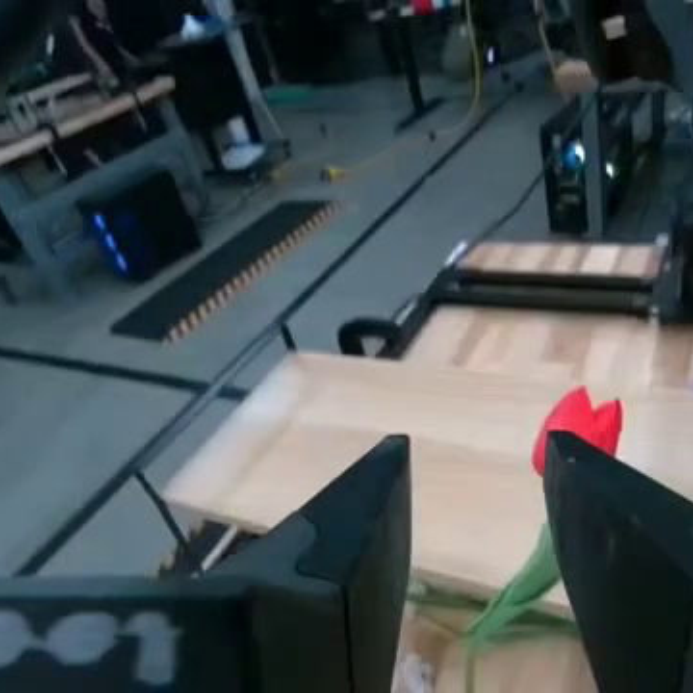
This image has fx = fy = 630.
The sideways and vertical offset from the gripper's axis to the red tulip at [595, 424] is 0.063 meters right and 0.065 meters down.
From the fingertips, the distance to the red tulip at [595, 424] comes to 0.171 meters.
